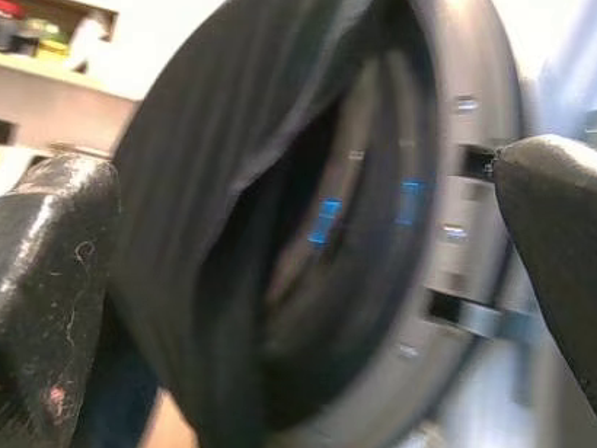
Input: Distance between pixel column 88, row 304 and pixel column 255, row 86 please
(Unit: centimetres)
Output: 35.1 centimetres.
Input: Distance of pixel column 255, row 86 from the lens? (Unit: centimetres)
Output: 41.1 centimetres.
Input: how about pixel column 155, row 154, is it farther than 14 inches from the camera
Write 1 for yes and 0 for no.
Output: 1
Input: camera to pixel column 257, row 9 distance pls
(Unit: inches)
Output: 16.8 inches.
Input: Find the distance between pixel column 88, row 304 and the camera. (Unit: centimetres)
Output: 7.7 centimetres.
